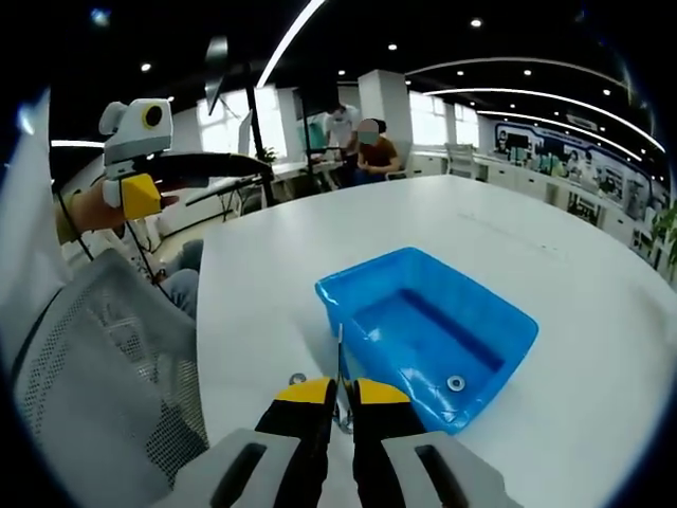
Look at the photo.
Compare the depth of the spot at (x=457, y=387) and the spot at (x=302, y=193); which is closer to the camera? spot at (x=457, y=387)
How much distance separates the camera from the washer at (x=456, y=382) (inches)? No need to be exact. Just the number. 6
is the camera less than 3 in away from the spot at (x=199, y=386) no
If I drew a straight line from the spot at (x=302, y=193) to the washer at (x=456, y=382), how long would it be (inches)? No need to be exact. Just the number. 110
Tell me the distance between the camera and the spot at (x=332, y=253). Use inches. No need to be exact. Just the number. 14
